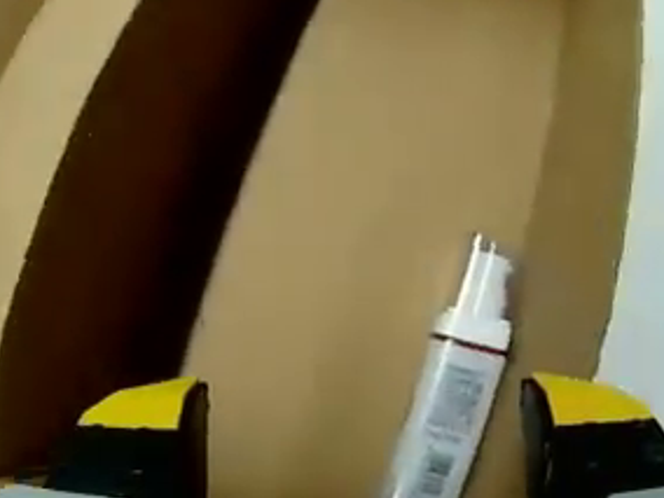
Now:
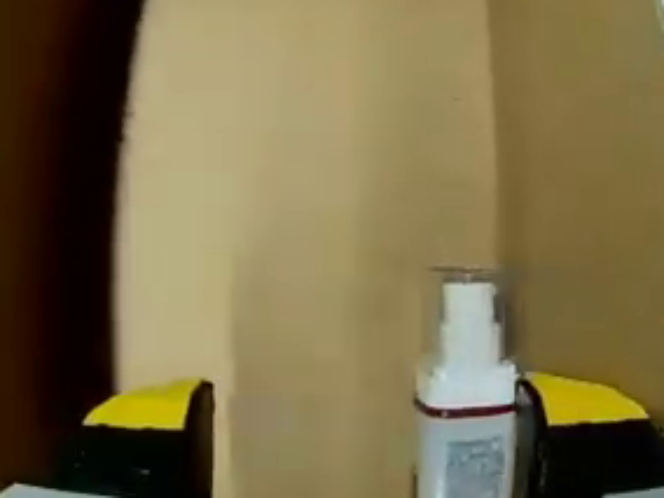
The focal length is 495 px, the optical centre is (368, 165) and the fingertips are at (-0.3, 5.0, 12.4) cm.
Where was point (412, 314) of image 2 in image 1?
[447, 278]
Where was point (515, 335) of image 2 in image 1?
[515, 308]
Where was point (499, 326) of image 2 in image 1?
[506, 292]
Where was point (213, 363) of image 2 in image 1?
[293, 303]
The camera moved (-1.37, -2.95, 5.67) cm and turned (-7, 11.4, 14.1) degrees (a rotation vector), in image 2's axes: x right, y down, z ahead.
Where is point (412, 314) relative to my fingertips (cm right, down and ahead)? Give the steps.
In image 1: (447, 278)
Lens distortion: small
Without the rotation = (447, 278) rotated by (7, -11.4, -14.1) degrees = (365, 205)
Disparity in y = 205 − 314 = -109 px
Pixels from centre = 205 − 165 = 40 px
Depth = (focal length × move down − pixels from centre × move ahead) ÷ disparity = (495 × (-2.95) − 40 × 5.67) ÷ (-109) = (-1460.25 − 226.8) ÷ (-109) = -1687.05 ÷ (-109) = 15.5 cm
Right of the camera = (x − centre x) × depth ÷ focal length = (412 − 368) × 15.5 ÷ 495 = 1.4 cm
Down from the camera = (y − centre y) × depth ÷ focal length = (314 − 165) × 15.5 ÷ 495 = 4.7 cm
From the fingertips = (right, down, depth) − fingertips = (1.4, 4.7, 15.5) − (-0.3, 5.0, 12.4) = (1.7, -0.3, 3.1) cm
Would closing now pinch that exact spot? no
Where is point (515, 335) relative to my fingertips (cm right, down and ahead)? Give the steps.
In image 1: (515, 308)
Lens distortion: noticeable, but triangulation still works here
Without the rotation = (515, 308) rotated by (7, -11.4, -14.1) degrees = (432, 215)
Disparity in y = 215 − 335 = -120 px
Pixels from centre = 215 − 165 = 50 px
Depth = (focal length × move down − pixels from centre × move ahead) ÷ disparity = (495 × (-2.95) − 50 × 5.67) ÷ (-120) = (-1460.25 − 283.5) ÷ (-120) = -1743.75 ÷ (-120) = 14.5 cm
Right of the camera ≈ 4.7 cm
Down from the camera ≈ 5.4 cm
From the fingertips = (right, down, depth) − fingertips = (4.7, 5.4, 14.5) − (-0.3, 5.0, 12.4) = (5.0, 0.4, 2.1) cm
Would closing now pinch that exact spot? no
